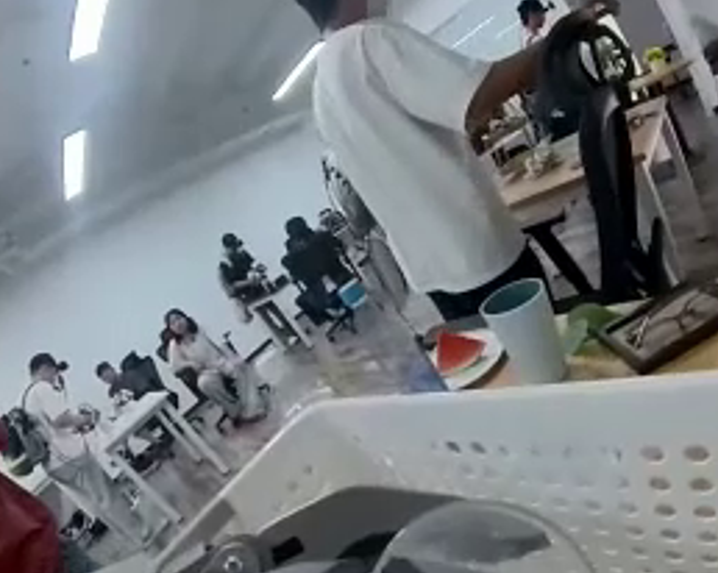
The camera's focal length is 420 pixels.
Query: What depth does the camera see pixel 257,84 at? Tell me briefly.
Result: Along the camera's viewing axis, pixel 257,84 is 6.53 m out.
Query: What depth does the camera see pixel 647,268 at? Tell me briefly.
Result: Along the camera's viewing axis, pixel 647,268 is 0.79 m out.
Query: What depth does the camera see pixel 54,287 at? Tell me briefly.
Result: Along the camera's viewing axis, pixel 54,287 is 4.63 m out.
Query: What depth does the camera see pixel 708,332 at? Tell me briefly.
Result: Along the camera's viewing axis, pixel 708,332 is 0.38 m out.
